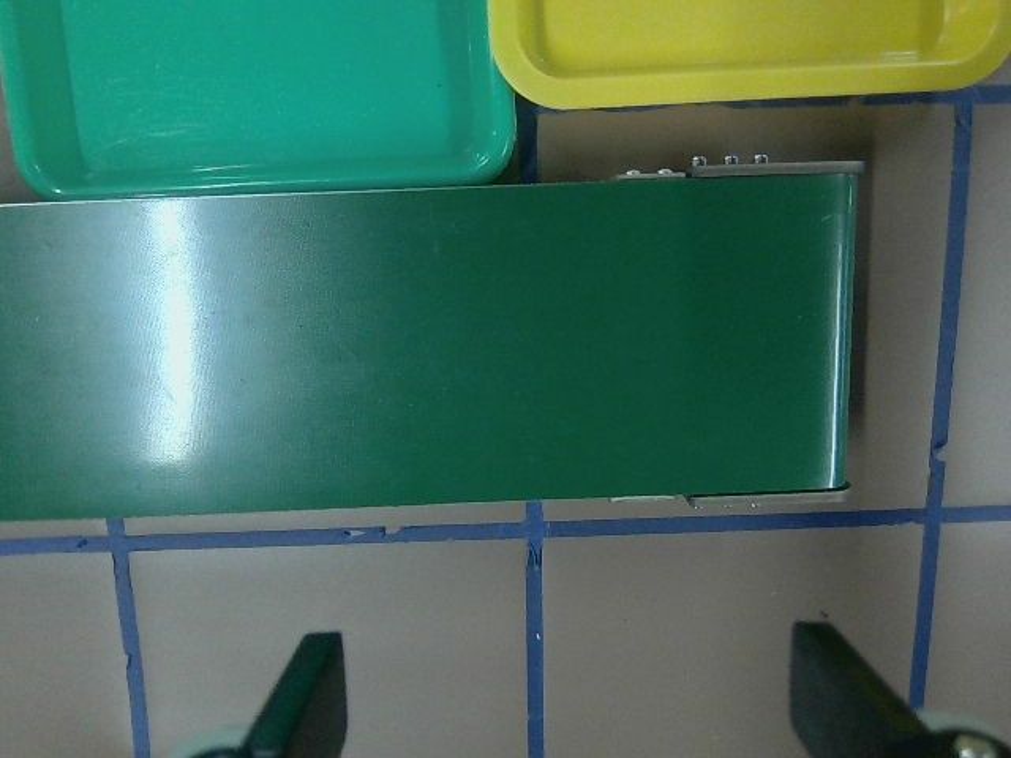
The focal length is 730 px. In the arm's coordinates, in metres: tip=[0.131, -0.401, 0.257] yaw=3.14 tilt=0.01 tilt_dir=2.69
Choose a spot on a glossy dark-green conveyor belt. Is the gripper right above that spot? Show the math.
Glossy dark-green conveyor belt: at (608, 338)
Where the gripper would land: (530, 453)
Error right in the image ≈ 0.037 m
Error up in the image ≈ 0.054 m
Image right, in the arm's axes = (cos(yaw), sin(yaw)) = (cos(3.14), sin(3.14)) = (-1.000, 0.002)
Image up, in the arm's axes = (-sin(yaw), cos(yaw)) = (-0.002, -1.000)
Move = error right × image right + error up × image up = 0.037 × (-1.000, 0.002) + 0.054 × (-0.002, -1.000) = (-0.037, -0.054) m
Goal = tip + move = (0.131, -0.401) + (-0.037, -0.054) = (0.094, -0.455) m
Distance to move = √((-0.037)² + (-0.054)²) = 0.065 m
Lined up (within 0.02 m)? 0.065 ≥ 0.02, so no
